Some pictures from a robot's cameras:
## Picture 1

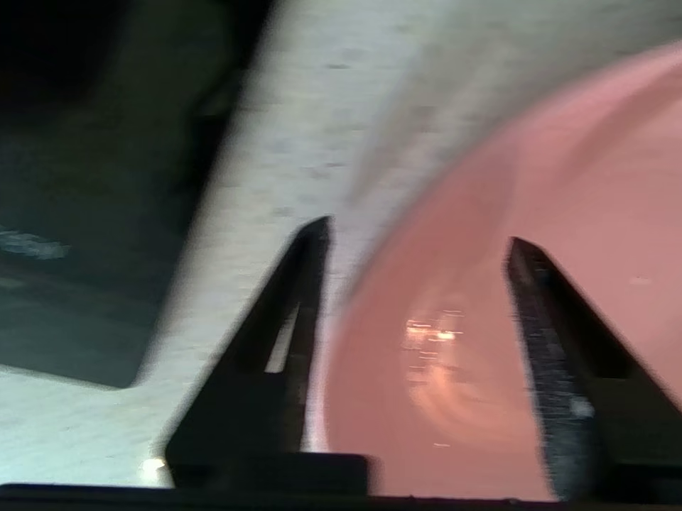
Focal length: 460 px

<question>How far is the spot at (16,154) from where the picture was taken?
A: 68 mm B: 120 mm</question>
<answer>B</answer>
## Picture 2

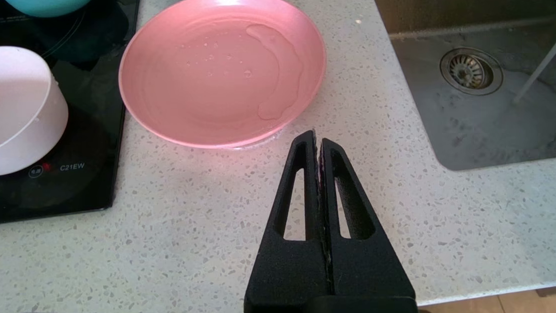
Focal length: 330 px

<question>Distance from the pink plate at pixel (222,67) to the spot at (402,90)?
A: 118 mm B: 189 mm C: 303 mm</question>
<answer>B</answer>
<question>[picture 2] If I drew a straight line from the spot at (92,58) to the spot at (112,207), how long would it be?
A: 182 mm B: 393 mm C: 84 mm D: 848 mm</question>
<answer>A</answer>
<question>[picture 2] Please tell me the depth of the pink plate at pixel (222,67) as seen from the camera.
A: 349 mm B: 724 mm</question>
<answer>A</answer>
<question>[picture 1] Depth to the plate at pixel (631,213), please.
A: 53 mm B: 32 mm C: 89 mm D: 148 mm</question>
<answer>D</answer>
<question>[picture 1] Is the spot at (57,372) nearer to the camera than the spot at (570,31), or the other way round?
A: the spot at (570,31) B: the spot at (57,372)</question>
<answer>A</answer>
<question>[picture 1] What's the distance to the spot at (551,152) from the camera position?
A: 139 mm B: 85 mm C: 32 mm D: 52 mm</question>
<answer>A</answer>
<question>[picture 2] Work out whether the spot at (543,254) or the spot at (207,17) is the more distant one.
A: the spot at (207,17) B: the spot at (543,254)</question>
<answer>A</answer>
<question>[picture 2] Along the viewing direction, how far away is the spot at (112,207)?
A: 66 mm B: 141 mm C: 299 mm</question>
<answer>C</answer>
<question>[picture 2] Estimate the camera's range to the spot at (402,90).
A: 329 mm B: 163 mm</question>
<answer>A</answer>
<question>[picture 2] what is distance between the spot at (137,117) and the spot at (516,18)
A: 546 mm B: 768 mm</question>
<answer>B</answer>
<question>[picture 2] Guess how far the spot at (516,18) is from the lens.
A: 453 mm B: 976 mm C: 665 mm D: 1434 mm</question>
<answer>C</answer>
